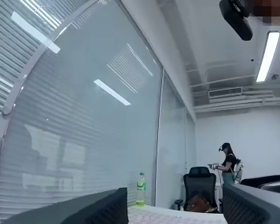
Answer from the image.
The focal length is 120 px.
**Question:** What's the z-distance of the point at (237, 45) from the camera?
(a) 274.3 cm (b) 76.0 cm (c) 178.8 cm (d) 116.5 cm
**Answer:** c

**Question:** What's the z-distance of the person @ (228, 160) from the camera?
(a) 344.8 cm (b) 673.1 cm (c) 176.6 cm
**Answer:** c

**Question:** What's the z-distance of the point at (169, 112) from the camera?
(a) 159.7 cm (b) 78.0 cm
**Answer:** a

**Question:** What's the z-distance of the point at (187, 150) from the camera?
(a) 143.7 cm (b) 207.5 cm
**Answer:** b

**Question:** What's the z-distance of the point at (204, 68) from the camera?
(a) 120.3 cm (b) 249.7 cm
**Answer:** b

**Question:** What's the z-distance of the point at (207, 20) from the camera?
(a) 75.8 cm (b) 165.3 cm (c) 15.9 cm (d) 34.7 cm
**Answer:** b

